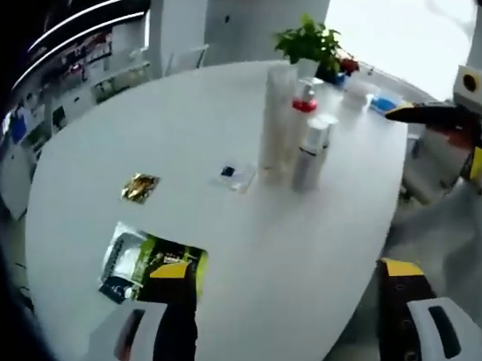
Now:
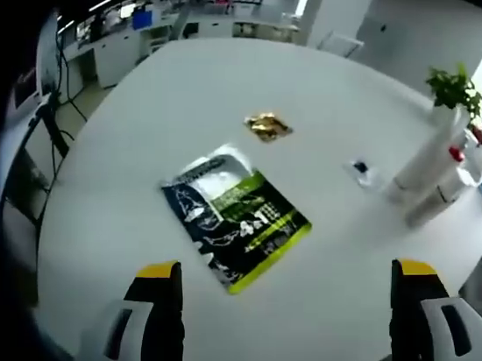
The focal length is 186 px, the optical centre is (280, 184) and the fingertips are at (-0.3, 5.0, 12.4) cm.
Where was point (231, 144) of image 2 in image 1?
[120, 223]
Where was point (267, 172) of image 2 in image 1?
[154, 230]
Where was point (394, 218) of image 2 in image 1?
[281, 196]
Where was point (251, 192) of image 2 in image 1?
[151, 253]
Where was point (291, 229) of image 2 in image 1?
[194, 262]
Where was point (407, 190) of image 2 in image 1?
[278, 164]
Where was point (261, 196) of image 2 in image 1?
[159, 252]
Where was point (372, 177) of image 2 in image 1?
[242, 174]
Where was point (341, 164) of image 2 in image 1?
[209, 180]
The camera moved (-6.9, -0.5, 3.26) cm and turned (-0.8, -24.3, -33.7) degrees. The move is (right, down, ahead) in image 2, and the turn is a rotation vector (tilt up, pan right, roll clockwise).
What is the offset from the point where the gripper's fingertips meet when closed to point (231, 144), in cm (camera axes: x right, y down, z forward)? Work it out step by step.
In image 1: (120, 223)
Lens distortion: too large to triangulate
Depth ≈ 26.3 cm
Right of the camera ≈ -7.1 cm
Down from the camera ≈ -5.9 cm
From the fingertips = (right, down, depth) − fingertips = (-7.1, -5.9, 26.3) − (-0.3, 5.0, 12.4) = (-6.8, -10.9, 13.9) cm
Would closing now pinch that exact spot? no
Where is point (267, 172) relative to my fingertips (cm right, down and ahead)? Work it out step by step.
In image 1: (154, 230)
Lens distortion: too large to triangulate
Depth ≈ 24.8 cm
Right of the camera = (x − centre x) × depth ÷ focal length = (267 − 280) × 24.8 ÷ 186 = -1.7 cm
Down from the camera = (y − centre y) × depth ÷ focal length = (172 − 184) × 24.8 ÷ 186 = -1.6 cm
From the fingertips = (right, down, depth) − fingertips = (-1.7, -1.6, 24.8) − (-0.3, 5.0, 12.4) = (-1.4, -6.6, 12.4) cm
Would closing now pinch that exact spot? no
